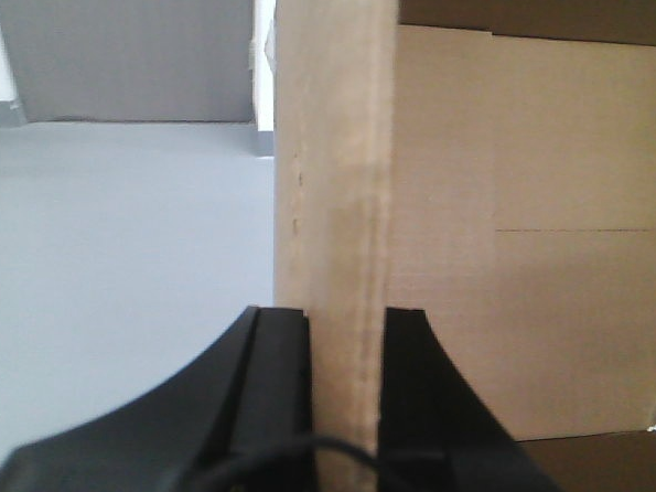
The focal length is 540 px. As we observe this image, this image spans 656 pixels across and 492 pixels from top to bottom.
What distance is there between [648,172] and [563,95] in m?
0.084

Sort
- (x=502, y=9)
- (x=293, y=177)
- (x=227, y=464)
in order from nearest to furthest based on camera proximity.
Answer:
(x=227, y=464) → (x=293, y=177) → (x=502, y=9)

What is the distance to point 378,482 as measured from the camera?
7.2 centimetres

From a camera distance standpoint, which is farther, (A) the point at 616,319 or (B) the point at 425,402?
(A) the point at 616,319

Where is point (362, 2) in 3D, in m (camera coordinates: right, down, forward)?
(0.005, -0.034, 0.075)

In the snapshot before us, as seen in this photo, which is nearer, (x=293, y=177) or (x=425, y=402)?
(x=425, y=402)

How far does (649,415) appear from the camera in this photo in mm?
375

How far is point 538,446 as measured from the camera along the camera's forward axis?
0.355 m

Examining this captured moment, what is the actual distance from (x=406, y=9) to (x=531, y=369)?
23.7 centimetres

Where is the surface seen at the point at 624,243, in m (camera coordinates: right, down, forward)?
(0.200, -0.002, 0.371)

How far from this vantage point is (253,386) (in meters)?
0.084

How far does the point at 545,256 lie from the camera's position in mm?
358

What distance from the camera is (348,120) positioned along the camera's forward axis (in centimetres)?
7.8

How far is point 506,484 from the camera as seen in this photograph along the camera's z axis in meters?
0.063

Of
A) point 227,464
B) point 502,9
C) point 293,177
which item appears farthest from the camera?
point 502,9

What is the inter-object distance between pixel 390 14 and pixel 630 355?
1.201 feet

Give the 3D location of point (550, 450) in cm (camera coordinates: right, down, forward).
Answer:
(13.9, 12.8, 35.0)

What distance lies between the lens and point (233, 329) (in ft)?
0.328

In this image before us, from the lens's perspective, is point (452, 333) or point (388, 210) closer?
point (388, 210)

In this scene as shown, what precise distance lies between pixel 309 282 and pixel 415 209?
243 millimetres

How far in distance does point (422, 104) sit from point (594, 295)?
17.0cm

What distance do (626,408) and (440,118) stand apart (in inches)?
9.00

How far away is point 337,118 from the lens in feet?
0.269
